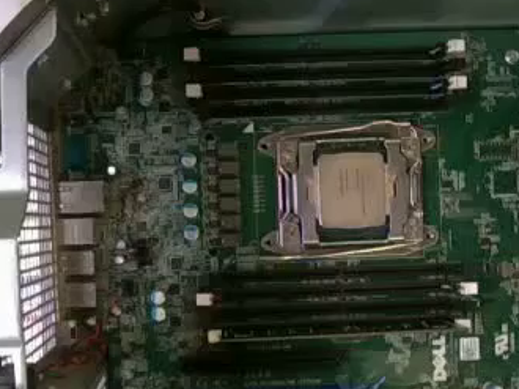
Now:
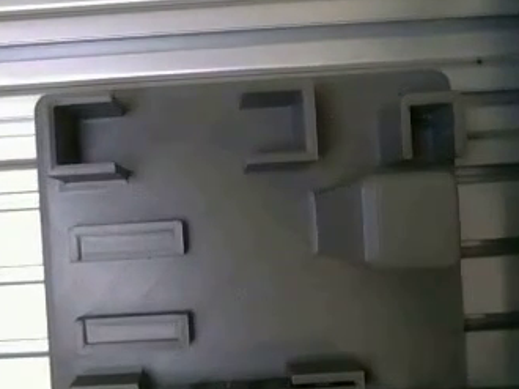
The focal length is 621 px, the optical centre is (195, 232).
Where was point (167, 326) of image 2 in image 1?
out of view
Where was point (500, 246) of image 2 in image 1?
hidden
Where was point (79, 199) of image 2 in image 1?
out of view
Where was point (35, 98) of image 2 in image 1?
out of view
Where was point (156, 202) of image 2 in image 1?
out of view
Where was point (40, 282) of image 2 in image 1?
out of view
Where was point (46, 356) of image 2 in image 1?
out of view
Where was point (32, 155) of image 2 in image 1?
out of view
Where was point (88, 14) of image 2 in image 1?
out of view
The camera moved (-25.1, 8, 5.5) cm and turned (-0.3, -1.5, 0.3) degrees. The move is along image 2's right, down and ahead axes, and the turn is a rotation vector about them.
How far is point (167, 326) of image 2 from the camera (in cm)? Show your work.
Same point in image 1: out of view, so can't triangulate
Depth by eye: about 31.3 cm
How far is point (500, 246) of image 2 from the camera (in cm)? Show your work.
Same point in image 1: hidden, so can't triangulate
Depth by eye: about 32.8 cm
